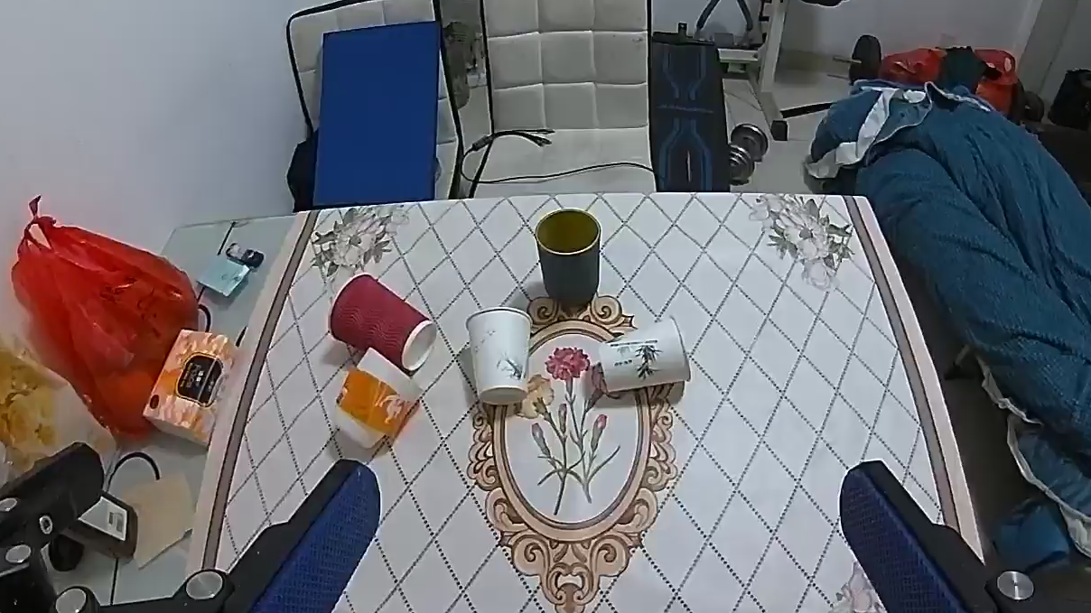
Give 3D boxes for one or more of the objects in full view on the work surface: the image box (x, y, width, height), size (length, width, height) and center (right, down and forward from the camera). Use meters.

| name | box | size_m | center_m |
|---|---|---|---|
| orange and white cup | [333, 348, 89, 101] | [0.086, 0.068, 0.076] | [-0.183, 0.110, 0.576] |
| white paper cup | [596, 319, 95, 74] | [0.088, 0.055, 0.069] | [0.102, 0.065, 0.582] |
| white paper cup | [467, 308, 64, 96] | [0.088, 0.062, 0.069] | [-0.049, 0.060, 0.603] |
| dark green cup | [536, 209, 65, 101] | [0.070, 0.062, 0.107] | [0.028, -0.050, 0.653] |

